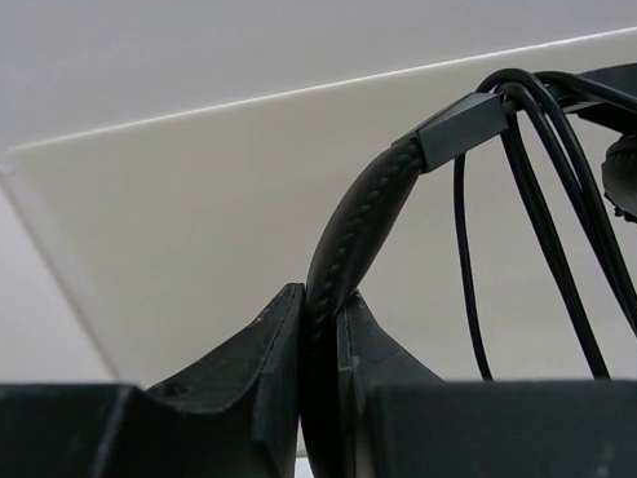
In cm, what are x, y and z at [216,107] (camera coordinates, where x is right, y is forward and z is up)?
(-9.4, 47.2, 12.1)

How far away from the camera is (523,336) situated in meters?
0.602

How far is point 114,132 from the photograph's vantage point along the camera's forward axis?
1.610 ft

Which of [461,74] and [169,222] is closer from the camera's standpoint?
[461,74]

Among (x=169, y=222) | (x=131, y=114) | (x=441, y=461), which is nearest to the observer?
(x=441, y=461)

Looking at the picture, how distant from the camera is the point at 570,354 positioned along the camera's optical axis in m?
0.615

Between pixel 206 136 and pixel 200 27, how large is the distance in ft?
0.313

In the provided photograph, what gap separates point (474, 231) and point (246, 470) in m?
0.491

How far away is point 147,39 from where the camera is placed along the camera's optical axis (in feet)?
1.489

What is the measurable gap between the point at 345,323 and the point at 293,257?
0.443 meters

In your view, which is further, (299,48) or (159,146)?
(159,146)

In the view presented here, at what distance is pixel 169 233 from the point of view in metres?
0.547

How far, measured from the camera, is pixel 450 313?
0.586m

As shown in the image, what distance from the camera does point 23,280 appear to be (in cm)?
55.2

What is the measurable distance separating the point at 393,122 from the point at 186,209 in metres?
0.228

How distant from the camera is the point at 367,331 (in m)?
0.104

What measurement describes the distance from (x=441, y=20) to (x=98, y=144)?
0.338 meters

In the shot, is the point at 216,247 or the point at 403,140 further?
the point at 216,247

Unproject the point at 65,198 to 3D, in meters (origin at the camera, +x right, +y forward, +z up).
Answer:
(-0.259, 0.532, 0.042)

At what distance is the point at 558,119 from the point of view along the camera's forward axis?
127 mm

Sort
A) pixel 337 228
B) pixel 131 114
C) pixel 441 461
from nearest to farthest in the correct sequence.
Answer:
pixel 441 461 < pixel 337 228 < pixel 131 114

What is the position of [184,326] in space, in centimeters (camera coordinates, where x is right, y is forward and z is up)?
(-16.3, 62.5, -10.6)
